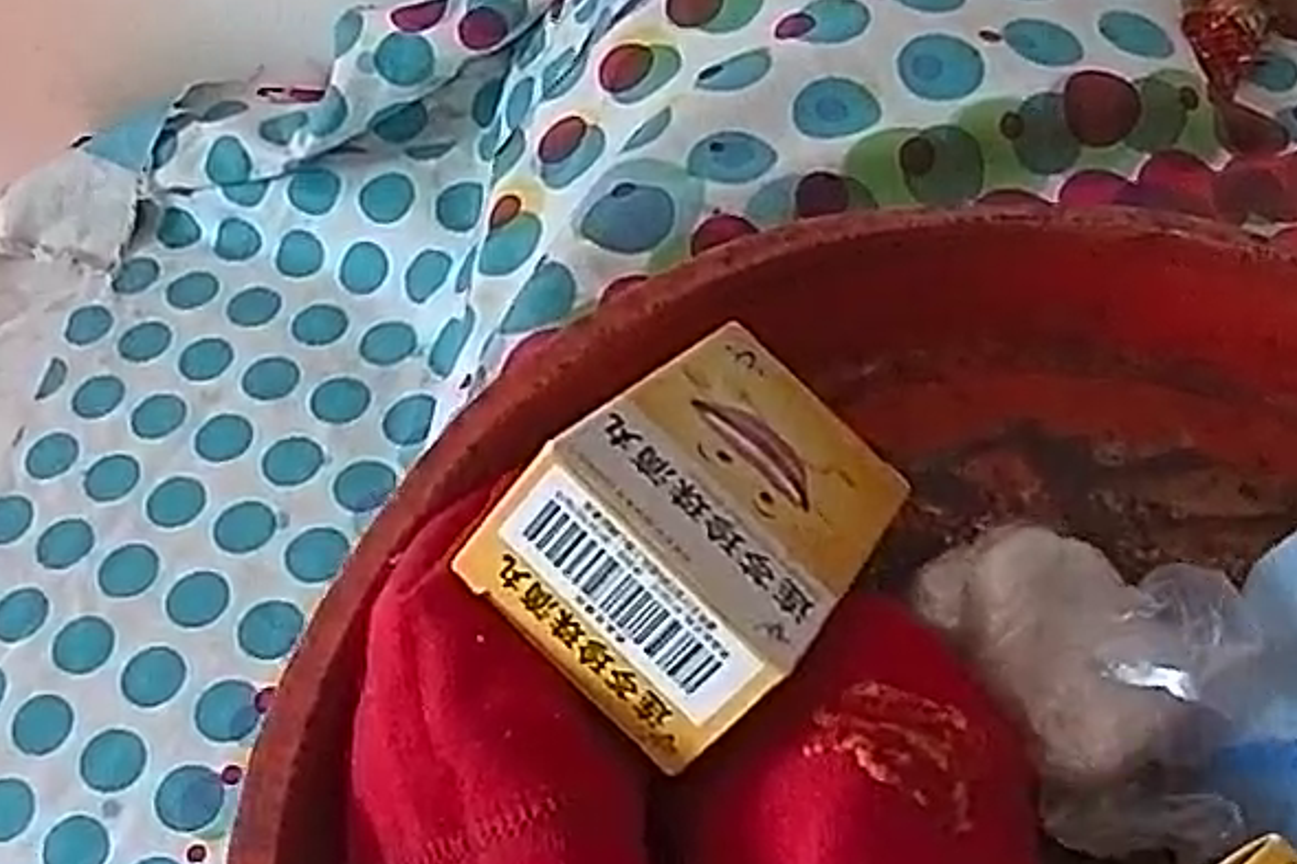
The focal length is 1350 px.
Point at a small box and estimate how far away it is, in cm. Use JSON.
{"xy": [675, 548], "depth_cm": 19.8}
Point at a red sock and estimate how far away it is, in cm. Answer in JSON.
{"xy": [871, 807], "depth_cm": 19.1}
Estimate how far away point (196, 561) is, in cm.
47.8
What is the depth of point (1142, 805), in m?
0.222
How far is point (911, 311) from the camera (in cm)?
29.7
